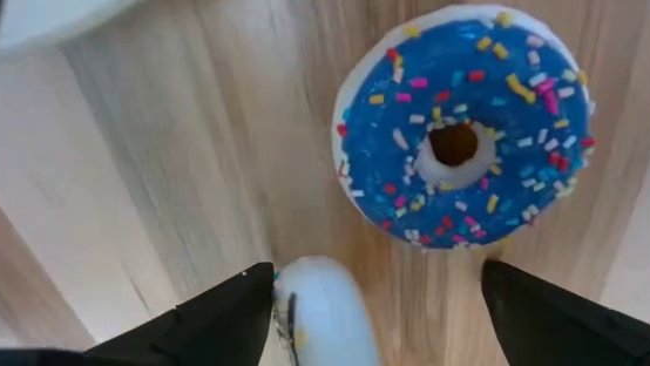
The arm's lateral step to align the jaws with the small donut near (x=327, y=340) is 1.5 centimetres to the left.
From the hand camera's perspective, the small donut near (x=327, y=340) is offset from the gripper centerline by 0.9 centimetres down.
